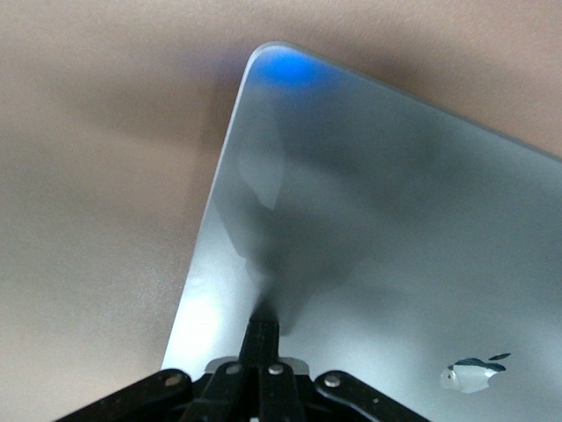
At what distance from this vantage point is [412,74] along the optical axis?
0.106m

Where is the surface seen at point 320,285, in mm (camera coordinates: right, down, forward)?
(16, 31, 149)

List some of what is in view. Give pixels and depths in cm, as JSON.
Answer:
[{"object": "lid", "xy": [394, 229], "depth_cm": 13.3}]

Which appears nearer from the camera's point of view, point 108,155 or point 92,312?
point 108,155

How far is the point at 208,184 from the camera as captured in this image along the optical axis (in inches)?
5.01

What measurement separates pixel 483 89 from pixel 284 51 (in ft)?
0.214

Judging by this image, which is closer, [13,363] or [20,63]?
[20,63]

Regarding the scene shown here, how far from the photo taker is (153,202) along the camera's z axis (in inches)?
5.18

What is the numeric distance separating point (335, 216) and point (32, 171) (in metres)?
0.114

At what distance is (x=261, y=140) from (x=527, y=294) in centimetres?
13.8

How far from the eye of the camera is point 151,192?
129 millimetres

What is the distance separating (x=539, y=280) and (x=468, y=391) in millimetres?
84

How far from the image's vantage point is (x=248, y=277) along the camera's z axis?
5.77 inches

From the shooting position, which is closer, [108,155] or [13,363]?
[108,155]

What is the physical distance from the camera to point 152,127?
11.6cm

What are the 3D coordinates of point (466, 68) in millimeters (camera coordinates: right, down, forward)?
(57, -46, 105)

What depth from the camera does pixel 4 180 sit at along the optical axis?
0.416 ft

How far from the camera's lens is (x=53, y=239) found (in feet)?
0.465
